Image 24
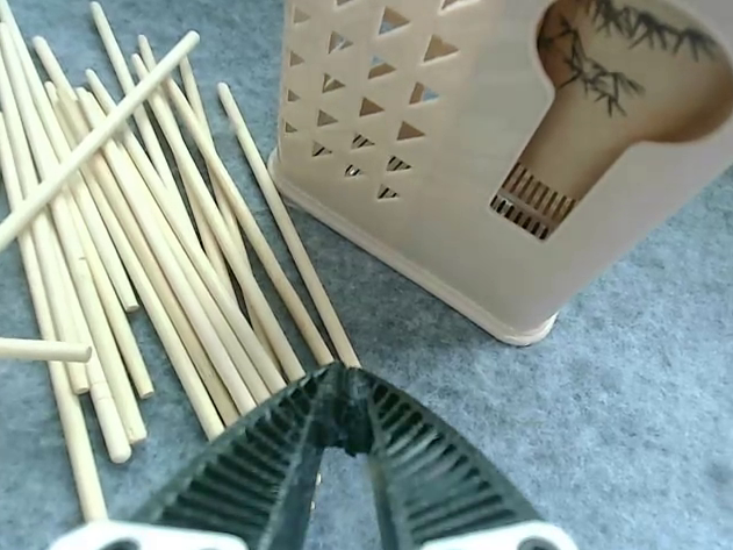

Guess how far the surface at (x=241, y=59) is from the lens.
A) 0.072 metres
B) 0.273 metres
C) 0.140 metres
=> B
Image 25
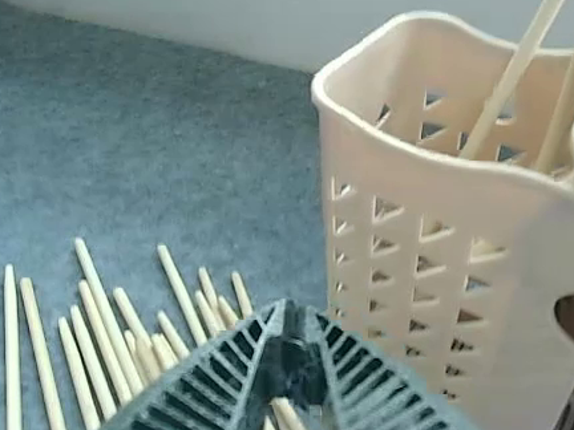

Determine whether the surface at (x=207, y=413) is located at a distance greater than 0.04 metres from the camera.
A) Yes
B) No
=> A
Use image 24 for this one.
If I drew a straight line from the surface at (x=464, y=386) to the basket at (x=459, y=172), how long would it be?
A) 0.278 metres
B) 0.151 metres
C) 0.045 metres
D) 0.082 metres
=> D
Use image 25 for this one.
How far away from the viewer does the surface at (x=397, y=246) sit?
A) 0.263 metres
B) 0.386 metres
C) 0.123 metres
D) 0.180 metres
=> D
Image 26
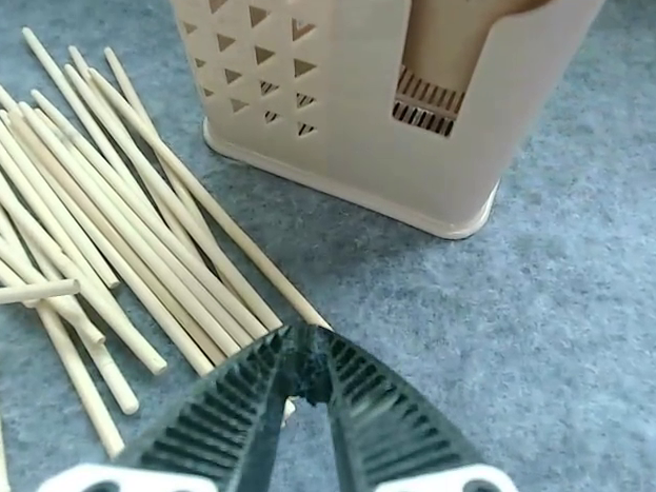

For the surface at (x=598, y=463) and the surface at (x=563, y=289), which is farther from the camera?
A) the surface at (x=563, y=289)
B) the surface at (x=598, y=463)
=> A
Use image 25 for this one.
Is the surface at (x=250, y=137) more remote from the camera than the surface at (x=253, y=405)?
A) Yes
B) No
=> A
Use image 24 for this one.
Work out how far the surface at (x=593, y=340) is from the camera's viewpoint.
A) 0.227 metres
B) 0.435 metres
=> A
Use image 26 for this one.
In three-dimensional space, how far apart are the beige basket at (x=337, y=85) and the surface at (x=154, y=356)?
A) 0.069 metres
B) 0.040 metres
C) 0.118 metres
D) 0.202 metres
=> C
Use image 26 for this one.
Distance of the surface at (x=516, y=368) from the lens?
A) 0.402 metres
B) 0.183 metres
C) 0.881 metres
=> B
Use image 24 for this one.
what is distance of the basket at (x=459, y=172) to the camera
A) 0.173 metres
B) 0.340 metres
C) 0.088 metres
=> A
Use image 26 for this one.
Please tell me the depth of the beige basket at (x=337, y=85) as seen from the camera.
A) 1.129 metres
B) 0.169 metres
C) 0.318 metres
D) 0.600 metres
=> B
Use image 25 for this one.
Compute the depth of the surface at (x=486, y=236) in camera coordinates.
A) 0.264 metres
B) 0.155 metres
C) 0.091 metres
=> B
